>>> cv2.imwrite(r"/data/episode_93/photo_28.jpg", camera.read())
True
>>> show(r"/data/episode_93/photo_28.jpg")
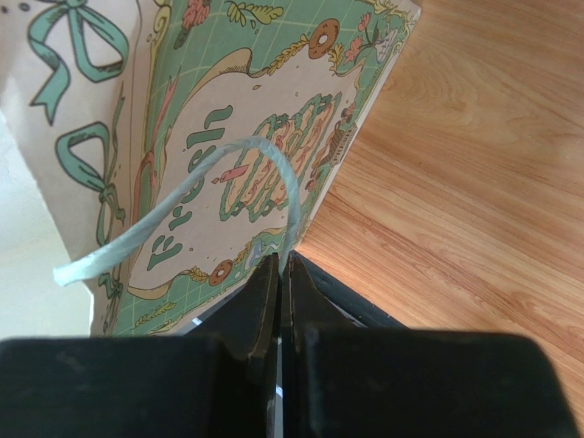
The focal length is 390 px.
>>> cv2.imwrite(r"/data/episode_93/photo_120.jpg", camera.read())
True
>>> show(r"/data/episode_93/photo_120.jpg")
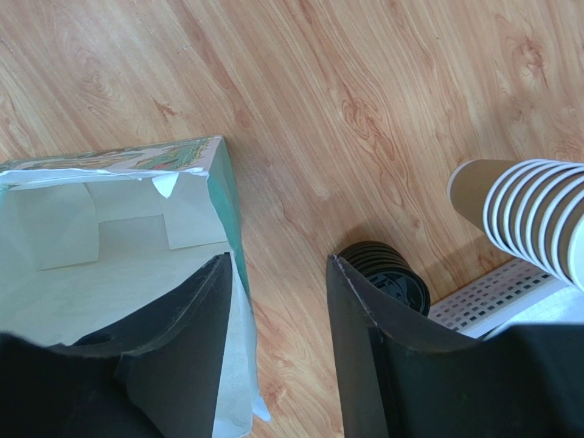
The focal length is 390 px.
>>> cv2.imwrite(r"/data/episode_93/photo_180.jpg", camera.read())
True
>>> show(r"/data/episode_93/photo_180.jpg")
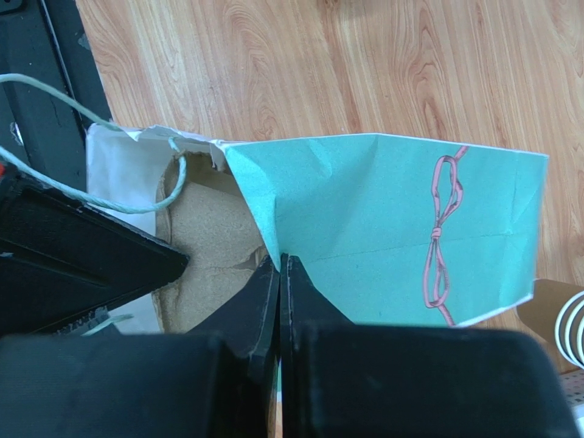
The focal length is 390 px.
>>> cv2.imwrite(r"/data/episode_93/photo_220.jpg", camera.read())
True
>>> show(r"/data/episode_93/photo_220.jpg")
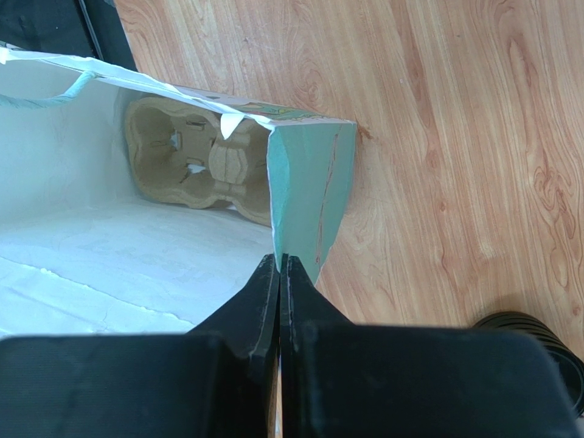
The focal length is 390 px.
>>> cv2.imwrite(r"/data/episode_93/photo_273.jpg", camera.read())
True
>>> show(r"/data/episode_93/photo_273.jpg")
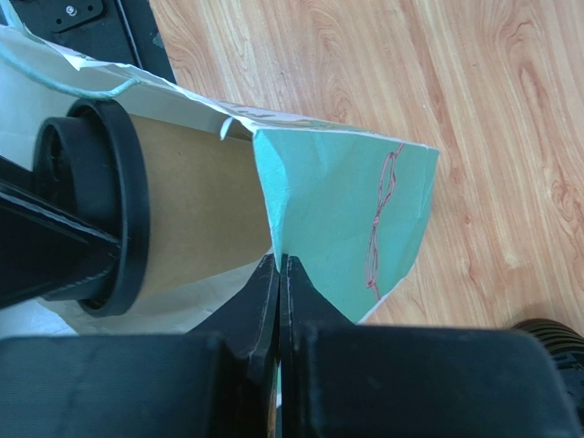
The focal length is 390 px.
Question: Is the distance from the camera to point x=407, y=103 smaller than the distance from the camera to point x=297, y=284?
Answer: No

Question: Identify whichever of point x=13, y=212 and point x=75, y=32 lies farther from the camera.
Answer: point x=75, y=32

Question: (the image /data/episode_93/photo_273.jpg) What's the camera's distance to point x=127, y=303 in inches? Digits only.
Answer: 5.5

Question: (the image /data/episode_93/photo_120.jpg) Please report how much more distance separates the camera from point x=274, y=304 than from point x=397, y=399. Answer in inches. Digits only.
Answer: 15.4

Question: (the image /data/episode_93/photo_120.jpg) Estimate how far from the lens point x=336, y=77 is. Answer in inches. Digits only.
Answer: 15.3

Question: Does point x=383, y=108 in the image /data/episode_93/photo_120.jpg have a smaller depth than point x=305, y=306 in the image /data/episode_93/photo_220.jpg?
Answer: No

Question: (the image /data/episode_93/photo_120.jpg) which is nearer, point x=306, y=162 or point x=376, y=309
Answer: point x=376, y=309

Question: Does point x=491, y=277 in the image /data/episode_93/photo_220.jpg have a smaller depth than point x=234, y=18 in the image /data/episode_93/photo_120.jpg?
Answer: No

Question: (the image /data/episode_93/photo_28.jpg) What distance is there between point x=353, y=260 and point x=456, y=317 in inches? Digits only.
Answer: 3.6

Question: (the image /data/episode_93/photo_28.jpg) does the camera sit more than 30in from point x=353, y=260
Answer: No

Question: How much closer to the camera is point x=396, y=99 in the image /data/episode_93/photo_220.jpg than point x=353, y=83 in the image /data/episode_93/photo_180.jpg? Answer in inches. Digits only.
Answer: 2.8

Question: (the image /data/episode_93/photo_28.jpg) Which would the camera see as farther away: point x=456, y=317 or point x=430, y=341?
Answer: point x=456, y=317

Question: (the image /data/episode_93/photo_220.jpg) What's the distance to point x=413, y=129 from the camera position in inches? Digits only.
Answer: 15.5

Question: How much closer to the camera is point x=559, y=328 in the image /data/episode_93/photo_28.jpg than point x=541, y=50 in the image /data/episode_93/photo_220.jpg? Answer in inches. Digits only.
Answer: 4.0

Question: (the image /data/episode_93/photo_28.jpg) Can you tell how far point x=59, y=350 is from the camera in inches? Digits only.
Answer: 1.3

